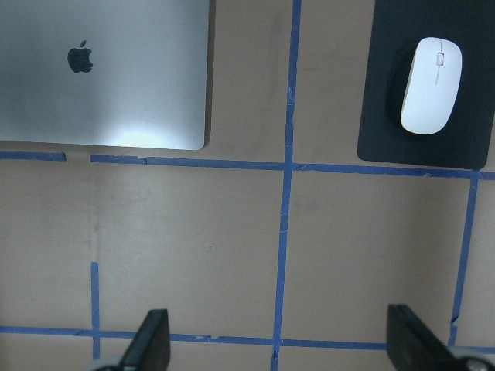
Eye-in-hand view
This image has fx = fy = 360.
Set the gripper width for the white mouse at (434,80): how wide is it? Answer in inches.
2.4 inches or so.

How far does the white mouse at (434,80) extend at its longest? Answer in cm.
That's around 11.0 centimetres.

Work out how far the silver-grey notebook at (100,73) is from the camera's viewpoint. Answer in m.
Roughly 0.433 metres.

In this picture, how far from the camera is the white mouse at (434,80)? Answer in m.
Estimated at 0.415 metres.

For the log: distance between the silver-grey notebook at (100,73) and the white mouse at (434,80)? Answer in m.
About 0.393 metres apart.

